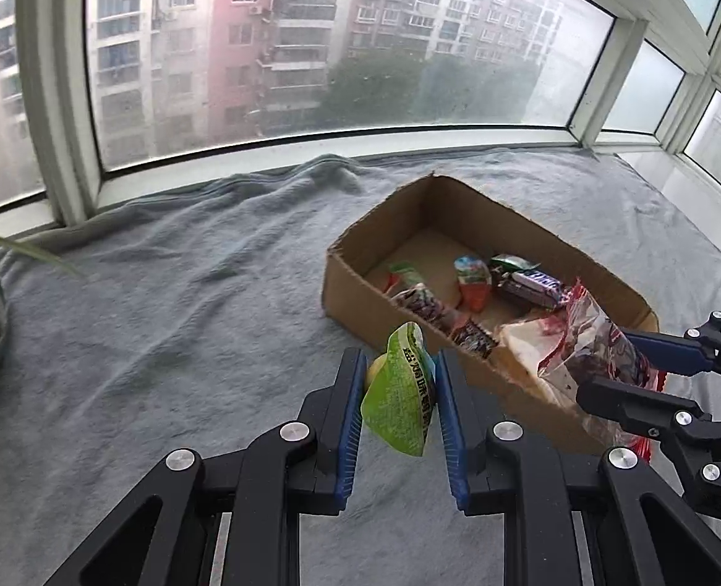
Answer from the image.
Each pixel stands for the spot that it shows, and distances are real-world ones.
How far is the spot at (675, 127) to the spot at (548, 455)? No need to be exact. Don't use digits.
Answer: one hundred forty-five centimetres
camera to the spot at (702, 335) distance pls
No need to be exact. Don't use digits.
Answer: fourteen centimetres
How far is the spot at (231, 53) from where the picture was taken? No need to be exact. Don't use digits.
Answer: thirty centimetres
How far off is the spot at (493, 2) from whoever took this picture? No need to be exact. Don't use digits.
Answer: thirty-seven centimetres
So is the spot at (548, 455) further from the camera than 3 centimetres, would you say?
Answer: yes
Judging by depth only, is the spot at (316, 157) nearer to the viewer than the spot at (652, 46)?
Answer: yes
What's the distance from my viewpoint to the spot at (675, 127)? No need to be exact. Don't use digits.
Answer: eighty-eight centimetres
